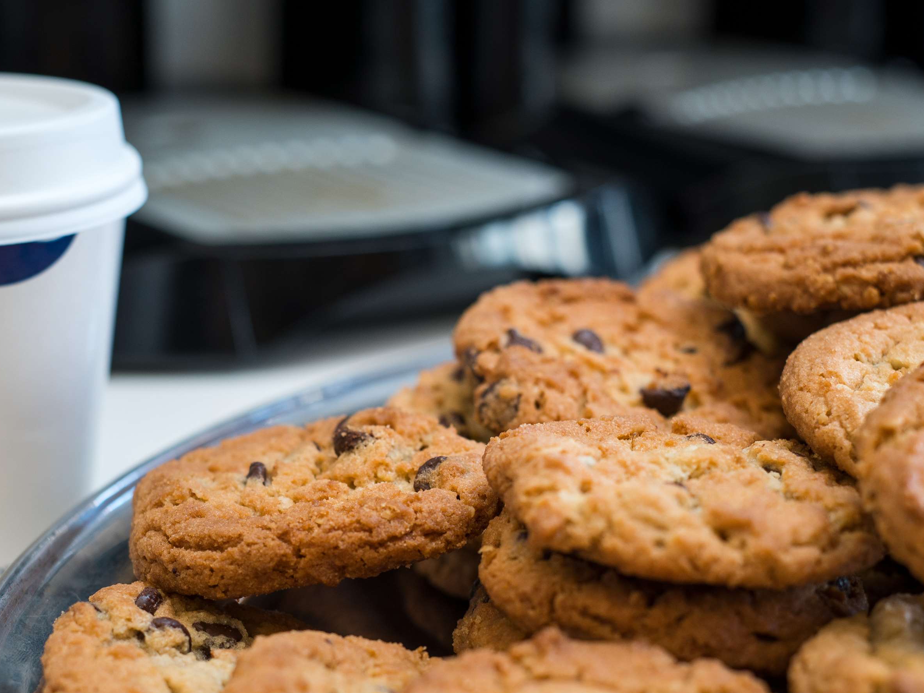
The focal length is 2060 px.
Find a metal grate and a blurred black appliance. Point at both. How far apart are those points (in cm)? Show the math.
Metal grate: at (316, 172), depth ~ 58.0 cm
Blurred black appliance: at (802, 127), depth ~ 63.8 cm
Offset in the image plane ~ 15.0 cm
Depth offset = 63.8 - 58.0 = 5.8 cm
Total distance = sqrt(offset in the image plane**2 + depth offset**2) = sqrt(15.0**2 + 5.8**2) = 16.1 cm
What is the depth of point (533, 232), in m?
0.543
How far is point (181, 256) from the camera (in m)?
0.510
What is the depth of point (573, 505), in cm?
34.2
